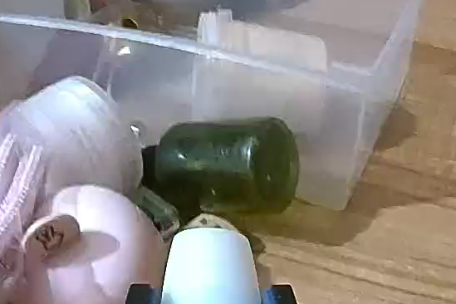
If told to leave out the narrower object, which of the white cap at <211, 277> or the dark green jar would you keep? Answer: The dark green jar
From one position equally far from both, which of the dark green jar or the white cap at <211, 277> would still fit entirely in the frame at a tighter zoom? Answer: The white cap
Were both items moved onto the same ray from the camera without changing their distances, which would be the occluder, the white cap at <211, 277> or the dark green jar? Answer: The white cap
